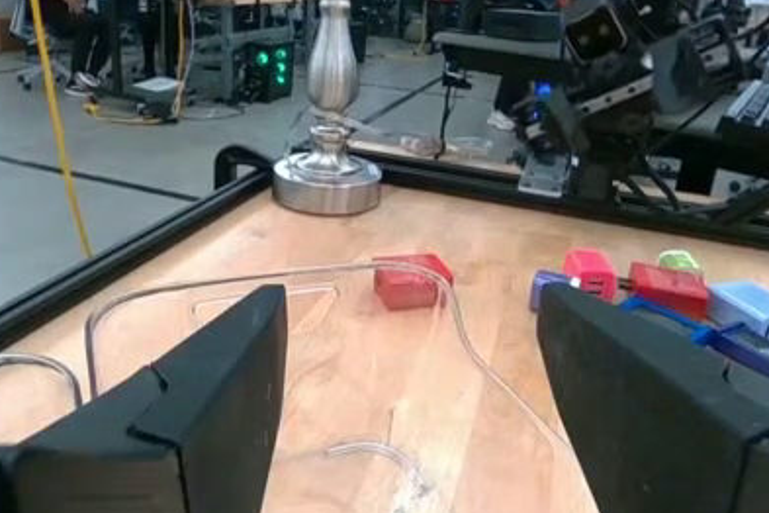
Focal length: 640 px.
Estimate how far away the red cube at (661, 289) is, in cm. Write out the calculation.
True size ≈ 5.7 cm
Opposite edges: (633, 285), (708, 298)
Apparent size = √((708 − 633)² + (298 − 285)²) = 76 px
Depth = focal length × true size / apparent size = 640 × 5.7 / 76 = 48.0 cm
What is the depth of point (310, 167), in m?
0.702
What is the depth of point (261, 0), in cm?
475.6
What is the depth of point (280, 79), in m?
5.050
